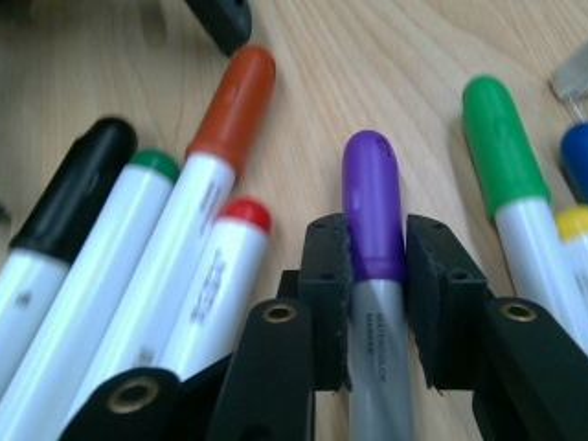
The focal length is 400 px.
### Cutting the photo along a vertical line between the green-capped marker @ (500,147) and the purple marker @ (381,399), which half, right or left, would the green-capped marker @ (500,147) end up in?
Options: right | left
right

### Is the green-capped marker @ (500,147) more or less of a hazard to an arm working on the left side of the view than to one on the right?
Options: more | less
less

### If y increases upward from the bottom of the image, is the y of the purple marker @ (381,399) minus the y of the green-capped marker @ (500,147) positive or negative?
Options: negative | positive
negative

